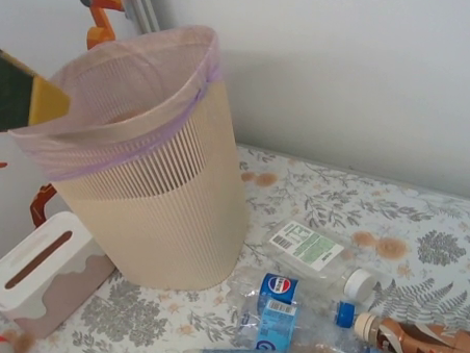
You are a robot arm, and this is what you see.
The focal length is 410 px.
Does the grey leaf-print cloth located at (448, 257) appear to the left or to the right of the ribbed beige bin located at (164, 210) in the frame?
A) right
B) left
A)
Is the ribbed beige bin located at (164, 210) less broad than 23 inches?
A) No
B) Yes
B)
